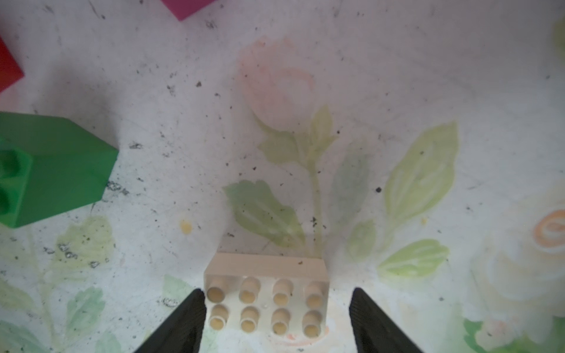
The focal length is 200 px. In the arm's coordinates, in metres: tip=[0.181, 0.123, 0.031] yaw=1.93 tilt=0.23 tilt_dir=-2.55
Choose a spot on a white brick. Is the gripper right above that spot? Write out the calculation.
White brick: pixel (266, 266)
Spot straight below the gripper: (278, 295)
Gap right in the picture ≈ -0.007 m
Gap up in the picture ≈ 0.007 m
Picture right, in the arm's axes = (cos(yaw), sin(yaw)) = (cos(1.93), sin(1.93)) = (-0.352, 0.936)
Picture up, in the arm's axes = (-sin(yaw), cos(yaw)) = (-0.936, -0.352)
Move = gap right × picture right + gap up × picture up = -0.007 × (-0.352, 0.936) + 0.007 × (-0.936, -0.352) = (-0.004, -0.009) m
Goal = tip + move = (0.181, 0.123) + (-0.004, -0.009) = (0.177, 0.114) m
Distance to move = √((-0.004)² + (-0.009)²) = 0.010 m
Lined up (within 0.02 m)? 0.010 < 0.02, so yes
